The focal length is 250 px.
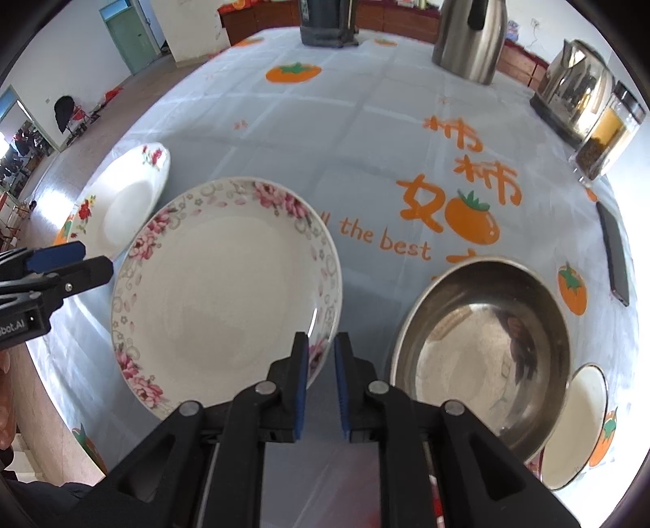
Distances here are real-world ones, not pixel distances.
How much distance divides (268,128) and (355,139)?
0.099m

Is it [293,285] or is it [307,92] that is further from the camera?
[307,92]

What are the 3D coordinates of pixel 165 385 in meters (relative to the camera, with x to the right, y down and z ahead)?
(-0.107, 0.076, 0.140)

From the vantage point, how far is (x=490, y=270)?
11.4cm

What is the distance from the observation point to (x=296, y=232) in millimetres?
154

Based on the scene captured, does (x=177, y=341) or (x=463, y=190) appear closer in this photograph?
(x=177, y=341)

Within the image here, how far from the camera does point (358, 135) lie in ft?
0.738

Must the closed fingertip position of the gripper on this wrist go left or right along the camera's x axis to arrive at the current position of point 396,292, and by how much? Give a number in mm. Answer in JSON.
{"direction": "right", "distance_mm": 54}

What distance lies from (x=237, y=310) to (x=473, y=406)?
0.172 m

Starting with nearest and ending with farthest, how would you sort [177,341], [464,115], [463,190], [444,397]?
1. [444,397]
2. [177,341]
3. [463,190]
4. [464,115]

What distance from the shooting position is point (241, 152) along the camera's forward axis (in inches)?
9.04

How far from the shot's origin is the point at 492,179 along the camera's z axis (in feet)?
0.652

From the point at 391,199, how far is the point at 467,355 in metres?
0.136

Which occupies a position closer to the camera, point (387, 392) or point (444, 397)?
point (387, 392)

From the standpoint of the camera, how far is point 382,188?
200mm

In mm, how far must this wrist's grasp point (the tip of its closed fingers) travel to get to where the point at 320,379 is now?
39

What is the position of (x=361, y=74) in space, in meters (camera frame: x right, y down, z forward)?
(0.066, -0.308, 0.279)

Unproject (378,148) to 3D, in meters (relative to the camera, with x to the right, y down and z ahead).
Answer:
(0.060, -0.128, 0.217)

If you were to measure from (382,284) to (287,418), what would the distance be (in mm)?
124

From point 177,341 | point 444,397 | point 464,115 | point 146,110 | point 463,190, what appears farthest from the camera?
point 146,110

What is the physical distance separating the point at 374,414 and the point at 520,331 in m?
0.121

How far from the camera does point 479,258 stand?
4.42 inches

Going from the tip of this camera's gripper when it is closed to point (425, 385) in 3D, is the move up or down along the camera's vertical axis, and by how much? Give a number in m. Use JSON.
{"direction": "down", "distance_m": 0.030}

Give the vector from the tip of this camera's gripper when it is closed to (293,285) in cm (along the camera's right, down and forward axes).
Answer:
(-1.6, -3.2, 2.6)

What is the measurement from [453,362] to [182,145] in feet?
1.177

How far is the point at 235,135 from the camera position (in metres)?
0.242

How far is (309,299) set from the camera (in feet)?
0.484
